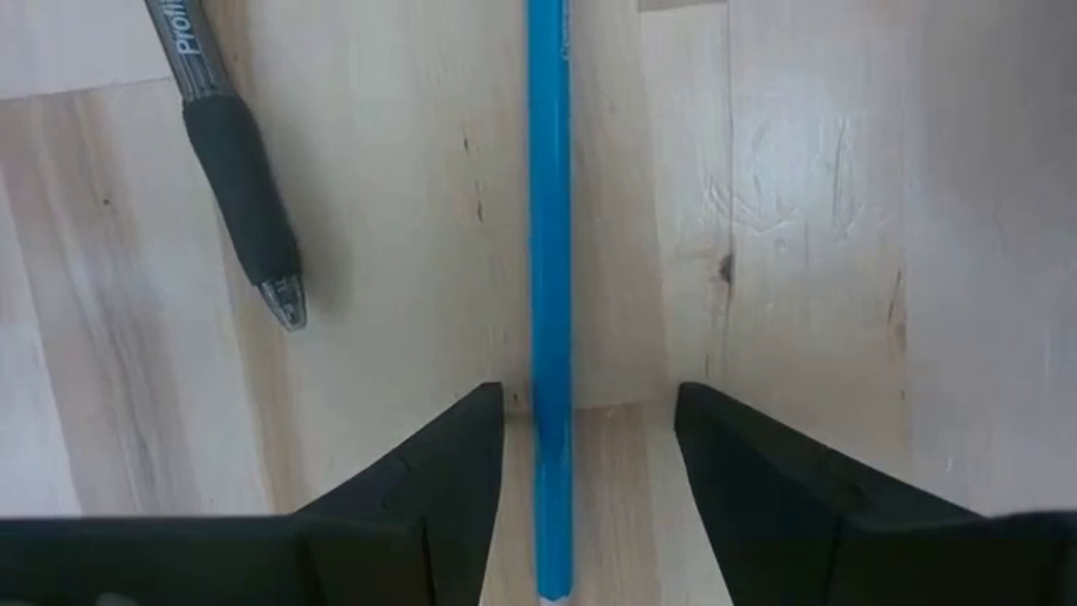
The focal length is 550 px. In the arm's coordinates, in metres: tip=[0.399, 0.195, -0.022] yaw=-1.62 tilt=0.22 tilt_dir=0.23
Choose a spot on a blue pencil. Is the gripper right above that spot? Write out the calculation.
Blue pencil: at (556, 261)
Where the gripper would land: (592, 400)
Error right in the picture ≈ -0.006 m
Error up in the picture ≈ 0.029 m
Picture right, in the arm's axes = (cos(yaw), sin(yaw)) = (cos(-1.62), sin(-1.62)) = (-0.049, -0.999)
Picture up, in the arm's axes = (-sin(yaw), cos(yaw)) = (0.999, -0.049)
Move = error right × picture right + error up × picture up = -0.006 × (-0.049, -0.999) + 0.029 × (0.999, -0.049) = (0.029, 0.005) m
New position = tip + move = (0.399, 0.195) + (0.029, 0.005) = (0.428, 0.200) m
Distance to move = √(0.029² + 0.005²) = 0.029 m
Lined up (within 0.02 m)? 0.029 ≥ 0.02, so no
